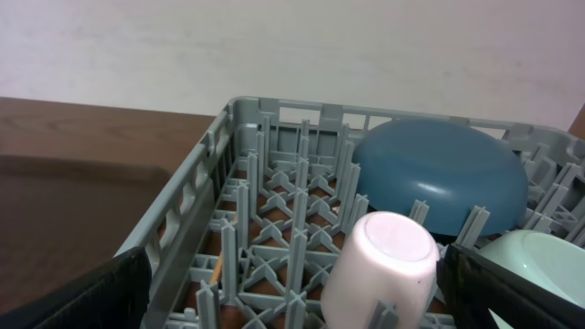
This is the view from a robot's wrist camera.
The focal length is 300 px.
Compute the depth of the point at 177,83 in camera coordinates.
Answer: 59.2 centimeters.
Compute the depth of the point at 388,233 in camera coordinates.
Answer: 20.0 centimeters.
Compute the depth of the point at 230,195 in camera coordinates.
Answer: 37.5 centimeters.
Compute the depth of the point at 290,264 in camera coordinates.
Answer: 23.9 centimeters.
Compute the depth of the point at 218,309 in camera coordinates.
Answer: 18.8 centimeters.
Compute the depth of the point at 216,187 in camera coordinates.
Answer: 36.0 centimeters.
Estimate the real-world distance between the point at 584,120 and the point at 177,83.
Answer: 80.5 centimeters.
